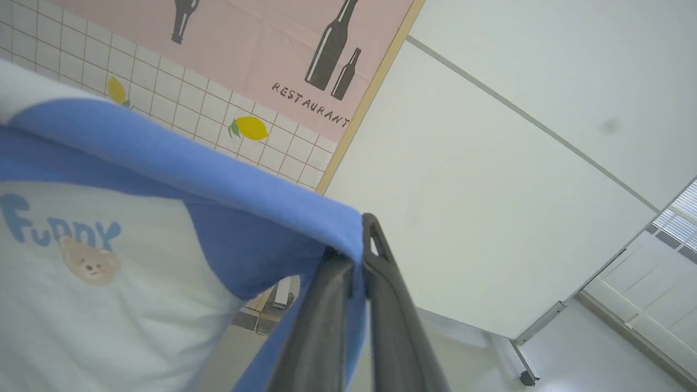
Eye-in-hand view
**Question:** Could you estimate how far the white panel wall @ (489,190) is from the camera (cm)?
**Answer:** It's about 86.5 centimeters away.

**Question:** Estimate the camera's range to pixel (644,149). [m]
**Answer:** 0.798 meters.

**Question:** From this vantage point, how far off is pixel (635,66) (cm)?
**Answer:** About 68.0 centimeters from the camera.

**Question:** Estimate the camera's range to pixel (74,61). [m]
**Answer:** Approximately 0.522 meters.

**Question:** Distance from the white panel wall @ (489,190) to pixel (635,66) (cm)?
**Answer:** I'd say 49.7 centimeters.

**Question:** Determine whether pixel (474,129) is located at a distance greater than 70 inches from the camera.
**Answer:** No

